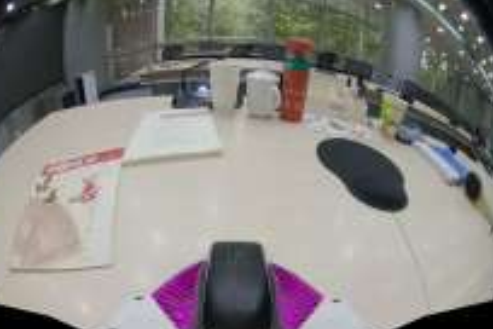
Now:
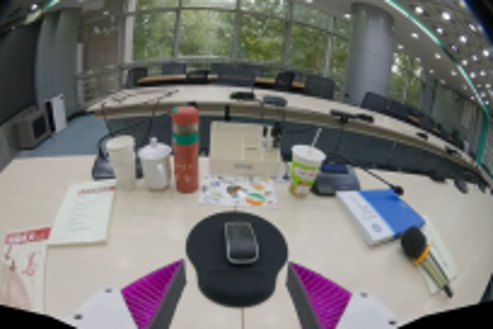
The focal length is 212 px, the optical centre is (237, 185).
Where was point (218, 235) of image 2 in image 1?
[344, 153]
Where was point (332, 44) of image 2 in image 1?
[363, 32]
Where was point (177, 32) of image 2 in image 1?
[212, 13]
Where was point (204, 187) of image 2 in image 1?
[307, 120]
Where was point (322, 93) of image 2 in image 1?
[362, 74]
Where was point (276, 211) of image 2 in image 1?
[377, 145]
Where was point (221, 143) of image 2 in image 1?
[316, 85]
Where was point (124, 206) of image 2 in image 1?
[228, 127]
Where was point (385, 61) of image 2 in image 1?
[416, 51]
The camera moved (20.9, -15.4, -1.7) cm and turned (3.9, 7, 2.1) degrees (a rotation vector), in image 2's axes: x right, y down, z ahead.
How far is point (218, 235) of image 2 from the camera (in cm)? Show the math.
Match in image 1: (344, 153)
Lens distortion: too large to triangulate
Depth by eye ~ 44.3 cm
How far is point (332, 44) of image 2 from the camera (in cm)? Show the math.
Match in image 1: (363, 32)
Lens distortion: too large to triangulate
Depth by eye ~ 423.5 cm
